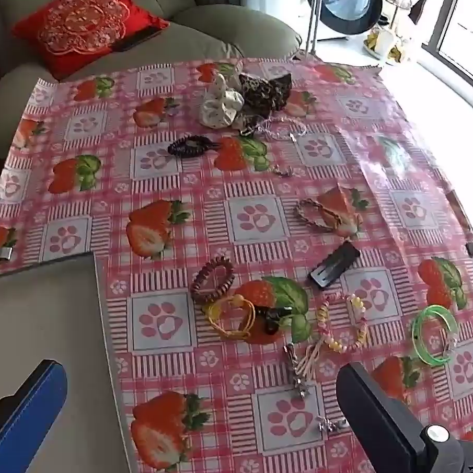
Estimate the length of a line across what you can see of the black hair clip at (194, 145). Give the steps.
Actual span ~ 8.0 cm
Edge pixels: (167, 148), (220, 144)
Span in the image = sqrt((220 - 167)**2 + (148 - 144)**2) = 53 px
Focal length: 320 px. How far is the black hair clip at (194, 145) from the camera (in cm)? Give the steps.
Depth = focal length * actual span / span in the image = 320 * 8.0 / 53 = 48.3 cm
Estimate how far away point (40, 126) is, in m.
0.524
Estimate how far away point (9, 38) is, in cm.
84.2
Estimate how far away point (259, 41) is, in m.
0.753
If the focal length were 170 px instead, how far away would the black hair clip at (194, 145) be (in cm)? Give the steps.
Depth = focal length * actual span / span in the image = 170 * 8.0 / 53 = 25.7 cm
